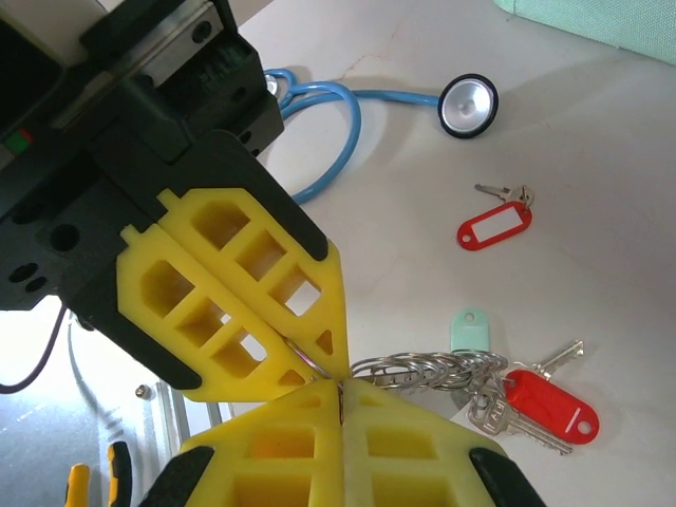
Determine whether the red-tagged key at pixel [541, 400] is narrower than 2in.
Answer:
Yep
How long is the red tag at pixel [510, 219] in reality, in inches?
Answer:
1.9
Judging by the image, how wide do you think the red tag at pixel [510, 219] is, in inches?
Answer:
0.9
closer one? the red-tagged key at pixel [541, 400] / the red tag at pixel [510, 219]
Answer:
red-tagged key
